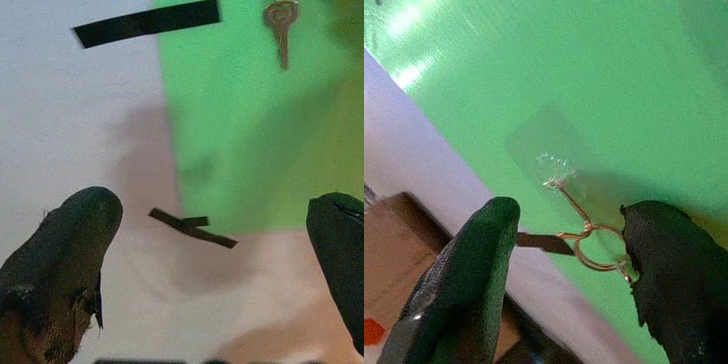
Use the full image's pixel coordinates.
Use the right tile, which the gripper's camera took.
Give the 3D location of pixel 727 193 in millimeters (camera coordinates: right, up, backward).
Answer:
(45, -3, -76)

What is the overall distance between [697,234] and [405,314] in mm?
70

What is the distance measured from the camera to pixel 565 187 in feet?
0.377

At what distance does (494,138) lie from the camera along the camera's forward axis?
0.405ft

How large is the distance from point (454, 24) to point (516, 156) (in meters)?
0.050

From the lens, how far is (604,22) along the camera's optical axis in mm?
67

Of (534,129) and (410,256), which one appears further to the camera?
(410,256)

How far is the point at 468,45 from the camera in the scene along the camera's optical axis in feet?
0.323

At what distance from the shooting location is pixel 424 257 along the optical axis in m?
0.579

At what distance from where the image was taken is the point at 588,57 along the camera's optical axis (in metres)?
0.076

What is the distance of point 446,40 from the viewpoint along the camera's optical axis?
4.08 inches

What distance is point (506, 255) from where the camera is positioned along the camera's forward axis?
0.085 meters

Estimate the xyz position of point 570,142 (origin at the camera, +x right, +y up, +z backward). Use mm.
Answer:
(8, 13, -100)

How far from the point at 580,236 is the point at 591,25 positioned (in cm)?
8.2

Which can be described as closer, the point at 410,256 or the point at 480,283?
the point at 480,283

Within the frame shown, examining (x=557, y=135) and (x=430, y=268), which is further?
(x=557, y=135)
